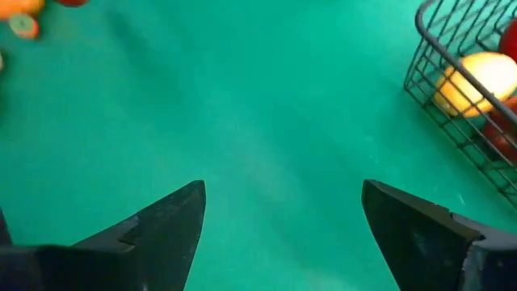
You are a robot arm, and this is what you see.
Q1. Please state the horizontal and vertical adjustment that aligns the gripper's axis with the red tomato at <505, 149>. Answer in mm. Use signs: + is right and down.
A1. [+223, +36]

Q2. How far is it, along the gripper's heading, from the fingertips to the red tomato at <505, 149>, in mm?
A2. 138

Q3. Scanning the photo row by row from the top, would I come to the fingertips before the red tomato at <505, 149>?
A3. no

